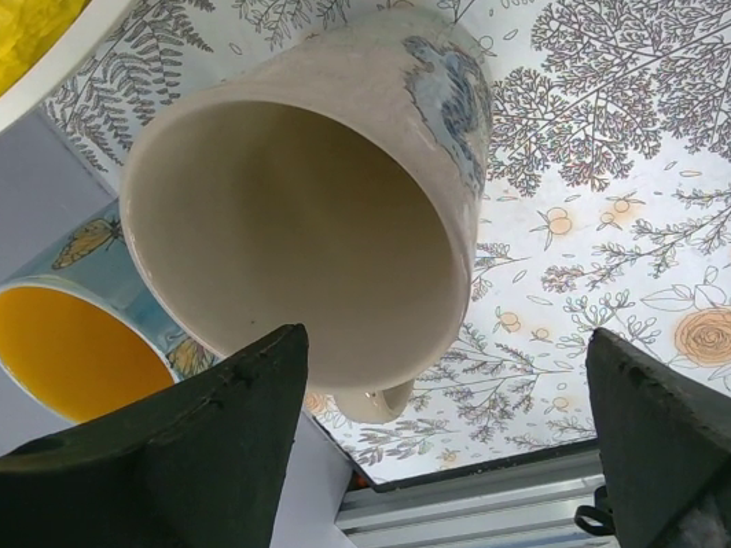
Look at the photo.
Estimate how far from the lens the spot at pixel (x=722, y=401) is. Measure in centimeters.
8.8

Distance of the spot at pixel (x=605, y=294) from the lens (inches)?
11.5

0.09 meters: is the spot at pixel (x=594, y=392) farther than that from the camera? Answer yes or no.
Yes

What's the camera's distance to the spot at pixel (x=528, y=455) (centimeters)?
38.1

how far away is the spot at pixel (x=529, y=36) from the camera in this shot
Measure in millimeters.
233

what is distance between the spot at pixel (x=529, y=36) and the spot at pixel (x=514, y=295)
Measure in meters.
0.135

